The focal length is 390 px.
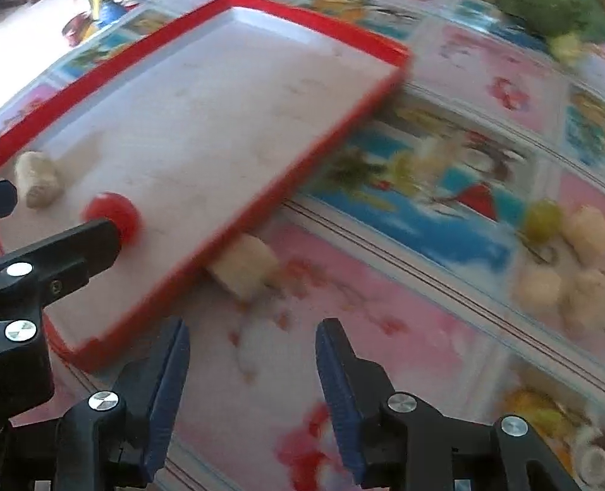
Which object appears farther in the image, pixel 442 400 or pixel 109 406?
pixel 442 400

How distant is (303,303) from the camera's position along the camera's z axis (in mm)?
189

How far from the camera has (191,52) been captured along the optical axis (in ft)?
0.996

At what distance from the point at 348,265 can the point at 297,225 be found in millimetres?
36

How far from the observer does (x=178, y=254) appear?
0.199m

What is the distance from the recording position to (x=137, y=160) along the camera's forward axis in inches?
9.27

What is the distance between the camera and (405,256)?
0.202m

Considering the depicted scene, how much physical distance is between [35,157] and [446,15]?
40.9 cm

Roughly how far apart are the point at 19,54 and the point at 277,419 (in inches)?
108.46

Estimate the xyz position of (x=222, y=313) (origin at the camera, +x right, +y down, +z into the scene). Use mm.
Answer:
(-39, 33, 186)

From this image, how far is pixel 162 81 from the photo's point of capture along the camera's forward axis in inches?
11.11

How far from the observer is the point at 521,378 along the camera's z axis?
0.166 metres

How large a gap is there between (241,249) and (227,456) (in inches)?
3.76

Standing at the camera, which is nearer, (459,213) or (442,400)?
(442,400)

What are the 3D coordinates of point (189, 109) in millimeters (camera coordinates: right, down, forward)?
(-81, -99, 262)

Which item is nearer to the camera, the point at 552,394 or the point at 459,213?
the point at 552,394

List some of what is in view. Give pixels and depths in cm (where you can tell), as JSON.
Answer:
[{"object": "green grape", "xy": [540, 220], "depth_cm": 19.2}, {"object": "red tomato", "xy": [112, 213]}, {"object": "red-rimmed tray", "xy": [226, 121], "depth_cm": 25.3}, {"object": "pale fruit chunk", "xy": [38, 179], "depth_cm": 20.0}]

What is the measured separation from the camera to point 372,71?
277 mm
